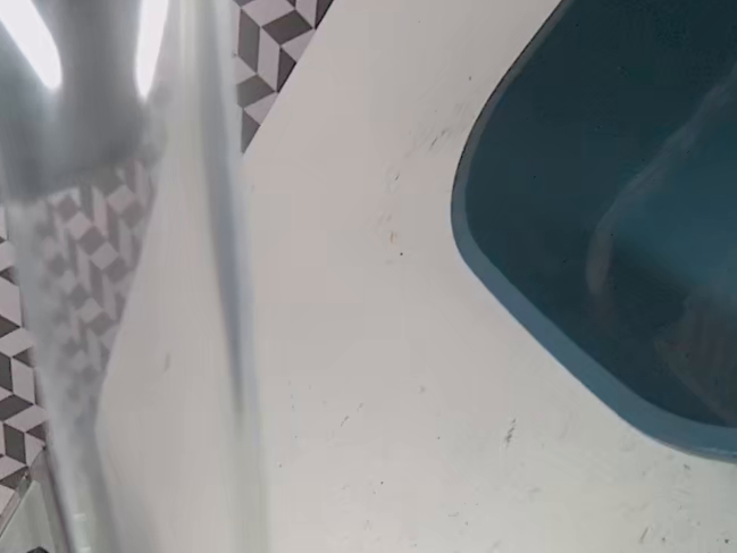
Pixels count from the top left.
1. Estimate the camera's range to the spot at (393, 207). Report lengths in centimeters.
I'd estimate 49.2 centimeters.
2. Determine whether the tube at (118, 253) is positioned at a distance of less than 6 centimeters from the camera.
No
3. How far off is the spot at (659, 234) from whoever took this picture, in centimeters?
Depth: 32.1 centimeters.
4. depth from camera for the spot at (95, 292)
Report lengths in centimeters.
Roughly 9.2 centimeters from the viewpoint.
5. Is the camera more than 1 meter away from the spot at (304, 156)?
No
